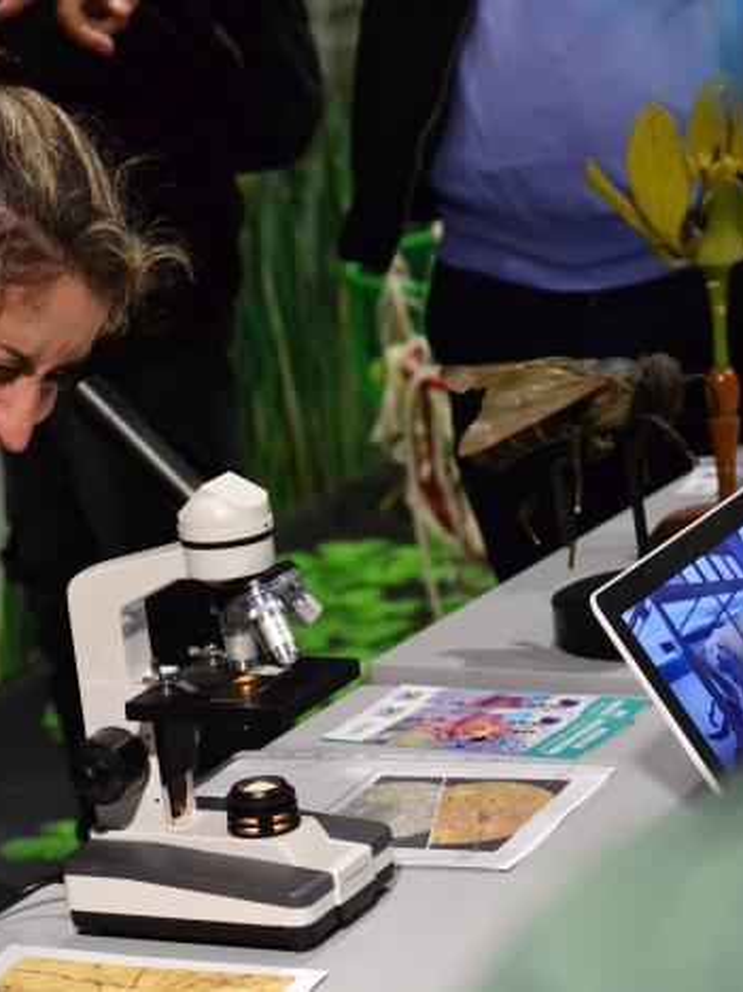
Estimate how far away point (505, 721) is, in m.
2.379
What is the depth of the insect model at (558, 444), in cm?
267.2
